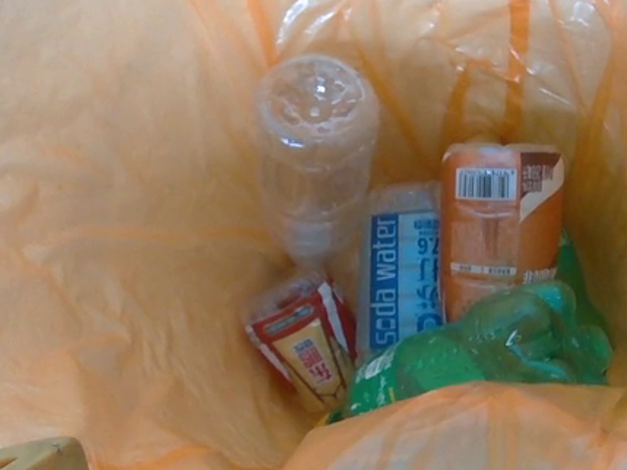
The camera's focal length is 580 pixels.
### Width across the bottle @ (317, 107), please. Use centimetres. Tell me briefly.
Somewhere near 5.4 centimeters.

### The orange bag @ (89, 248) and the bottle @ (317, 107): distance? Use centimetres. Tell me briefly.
Straight line: 11.8 centimeters.

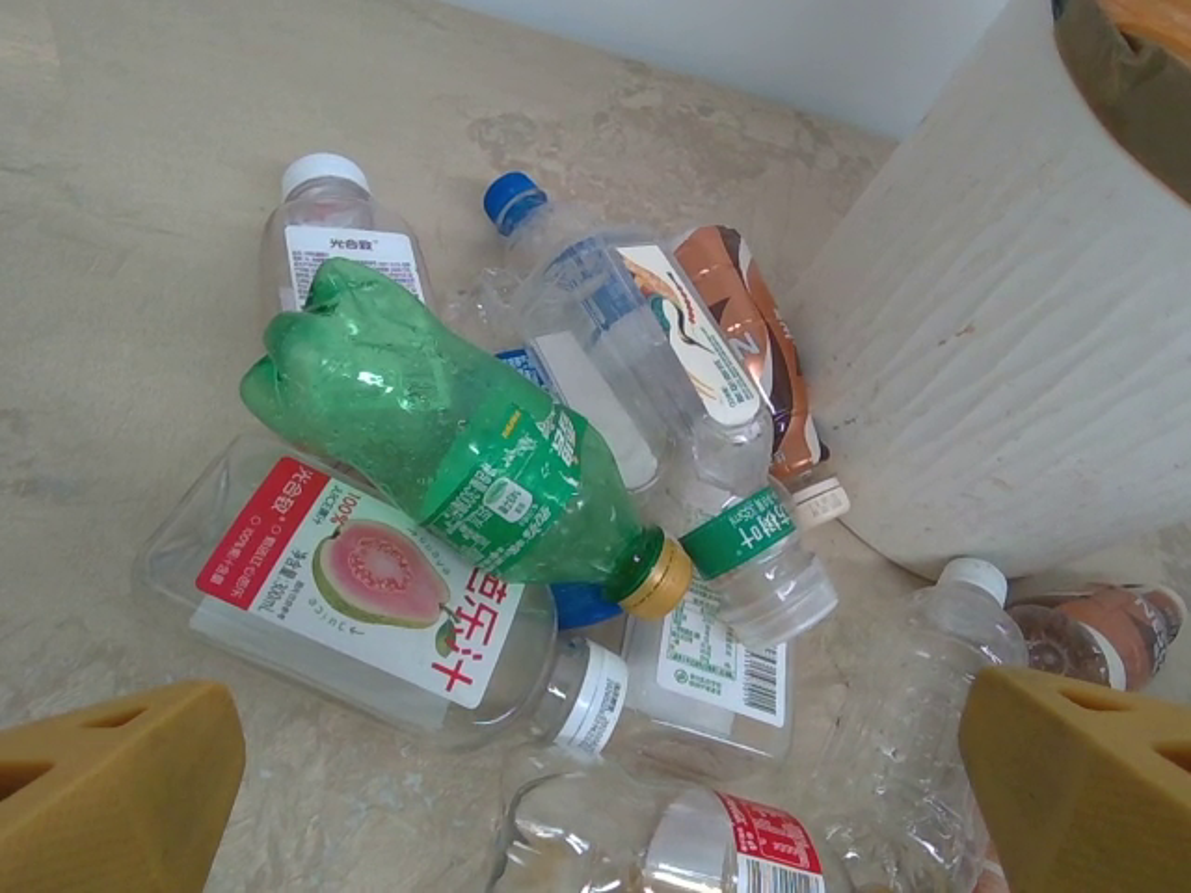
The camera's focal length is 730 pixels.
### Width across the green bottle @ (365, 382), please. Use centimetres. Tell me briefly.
Somewhere near 5.6 centimeters.

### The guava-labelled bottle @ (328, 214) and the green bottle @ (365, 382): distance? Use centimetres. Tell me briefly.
Straight line: 13.7 centimeters.

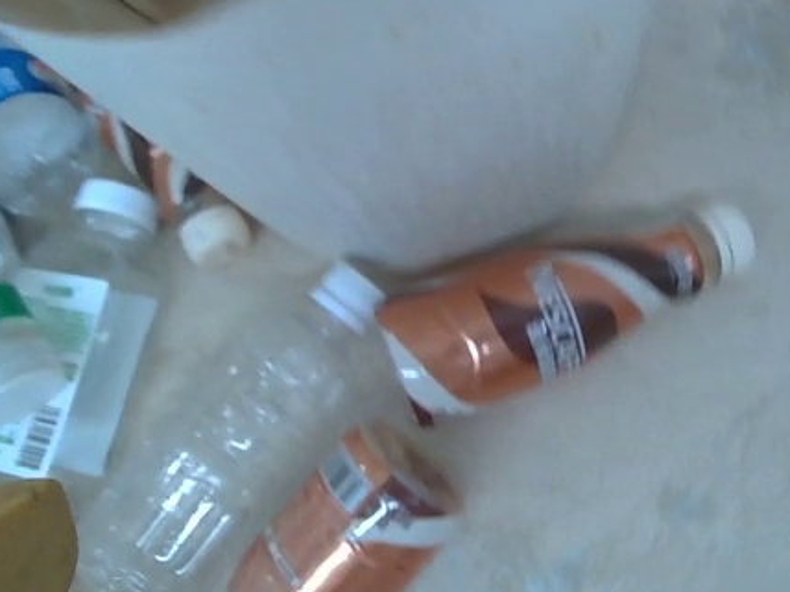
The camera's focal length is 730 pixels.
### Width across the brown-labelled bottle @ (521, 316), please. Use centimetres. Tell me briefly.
Somewhere near 4.8 centimeters.

